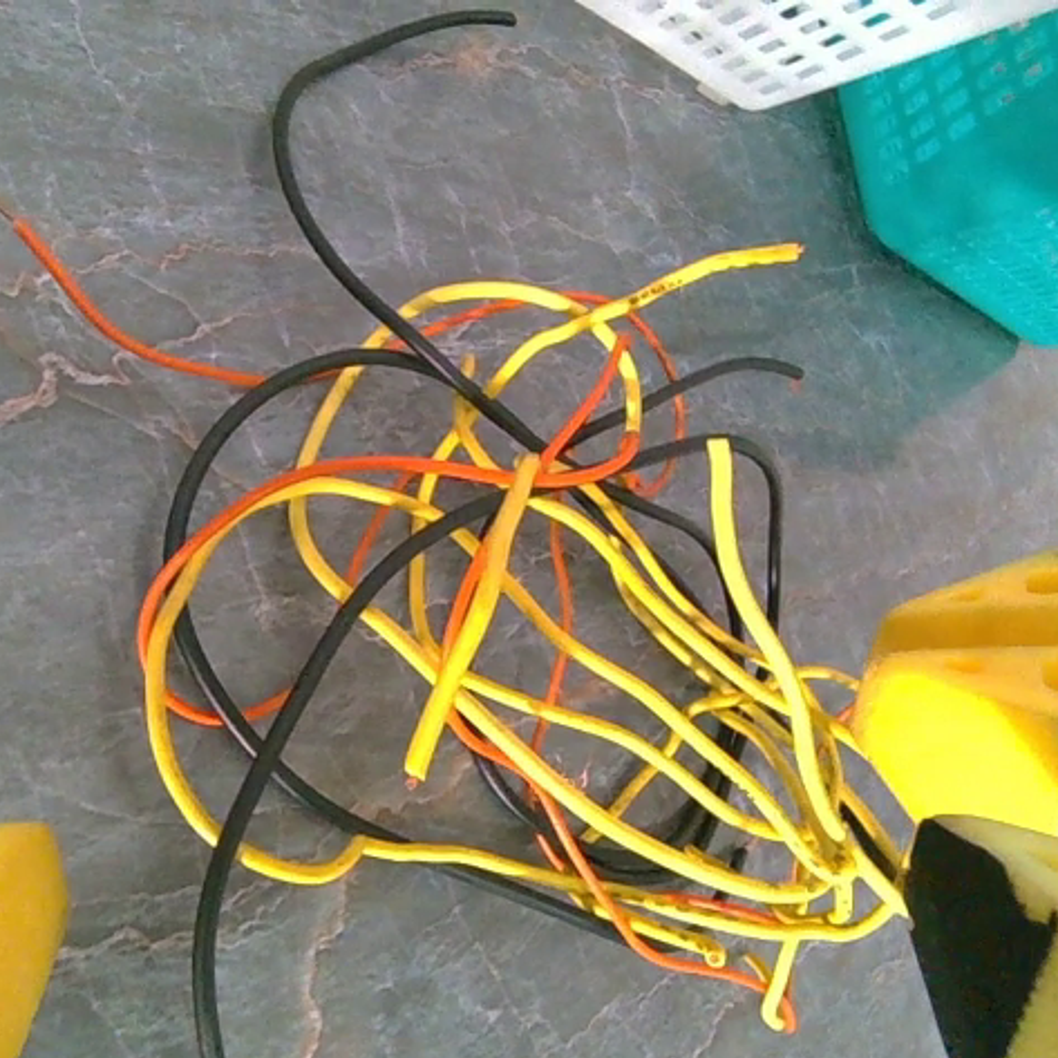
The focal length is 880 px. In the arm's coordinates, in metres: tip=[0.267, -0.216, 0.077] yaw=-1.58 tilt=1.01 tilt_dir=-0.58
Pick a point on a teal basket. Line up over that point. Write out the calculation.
Teal basket: pixel (1023, 155)
Where the gripper would land: (240, 861)
Offset right in the picture ≈ 0.234 m
Offset up in the picture ≈ 0.224 m
Picture right, in the arm's axes = (cos(yaw), sin(yaw)) = (cos(-1.58), sin(-1.58)) = (-0.009, -1.000)
Picture up, in the arm's axes = (-sin(yaw), cos(yaw)) = (1.000, -0.009)
Move = offset right × picture right + offset up × picture up = 0.234 × (-0.009, -1.000) + 0.224 × (1.000, -0.009) = (0.222, -0.236) m
New position = tip + move = (0.267, -0.216) + (0.222, -0.236) = (0.489, -0.452) m
Length of the move = √(0.222² + (-0.236)²) = 0.324 m
Already lined up (within 0.02 m)? 0.324 ≥ 0.02, so no
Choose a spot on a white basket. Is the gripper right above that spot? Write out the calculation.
White basket: pixel (759, 54)
Where the gripper would land: (240, 861)
Offset right in the picture ≈ 0.141 m
Offset up in the picture ≈ 0.239 m
Picture right, in the arm's axes = (cos(yaw), sin(yaw)) = (cos(-1.58), sin(-1.58)) = (-0.009, -1.000)
Picture up, in the arm's axes = (-sin(yaw), cos(yaw)) = (1.000, -0.009)
Move = offset right × picture right + offset up × picture up = 0.141 × (-0.009, -1.000) + 0.239 × (1.000, -0.009) = (0.238, -0.143) m
New position = tip + move = (0.267, -0.216) + (0.238, -0.143) = (0.505, -0.359) m
Length of the move = √(0.238² + (-0.143)²) = 0.278 m
Lined up (within 0.02 m)? 0.278 ≥ 0.02, so no
